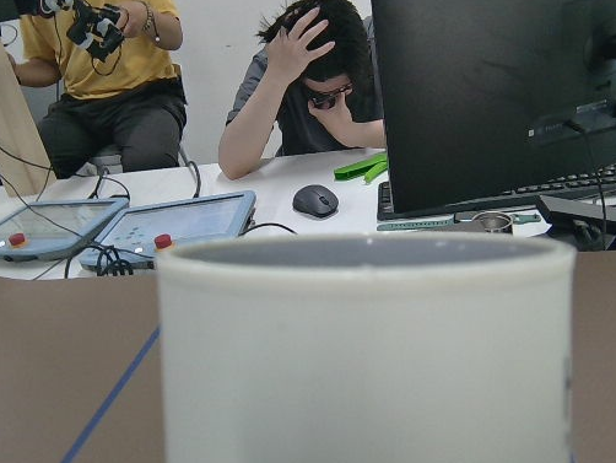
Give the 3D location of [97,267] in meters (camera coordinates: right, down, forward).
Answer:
(-0.374, 0.063, 1.012)

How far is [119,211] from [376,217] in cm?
56.6

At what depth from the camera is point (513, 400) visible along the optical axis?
0.128 meters

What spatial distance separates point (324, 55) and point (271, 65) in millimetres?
113

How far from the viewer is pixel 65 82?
1.856 metres

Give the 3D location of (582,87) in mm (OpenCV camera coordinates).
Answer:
(329, -172, 673)

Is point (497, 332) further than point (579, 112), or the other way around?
point (579, 112)

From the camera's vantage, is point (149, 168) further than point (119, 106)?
No

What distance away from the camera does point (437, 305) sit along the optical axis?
0.110m

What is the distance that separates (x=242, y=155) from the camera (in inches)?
50.25

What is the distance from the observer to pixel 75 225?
46.24 inches

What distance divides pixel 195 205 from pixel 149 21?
866mm

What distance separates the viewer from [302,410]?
0.109 meters

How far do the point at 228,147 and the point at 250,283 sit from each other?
3.954 ft

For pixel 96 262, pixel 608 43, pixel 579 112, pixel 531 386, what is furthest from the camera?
pixel 96 262

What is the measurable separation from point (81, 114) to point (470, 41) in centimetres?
153.9

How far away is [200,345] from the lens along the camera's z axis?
0.115 meters

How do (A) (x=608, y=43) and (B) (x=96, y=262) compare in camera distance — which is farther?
(B) (x=96, y=262)

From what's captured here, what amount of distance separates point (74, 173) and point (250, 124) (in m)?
0.869

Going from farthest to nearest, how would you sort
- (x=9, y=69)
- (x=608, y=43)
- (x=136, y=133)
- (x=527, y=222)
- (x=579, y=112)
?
(x=136, y=133) > (x=9, y=69) > (x=527, y=222) > (x=579, y=112) > (x=608, y=43)

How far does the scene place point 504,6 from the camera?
60.9cm

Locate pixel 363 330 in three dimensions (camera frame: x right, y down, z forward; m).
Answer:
(0.010, 0.019, 0.107)

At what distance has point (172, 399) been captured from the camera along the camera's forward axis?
0.406ft
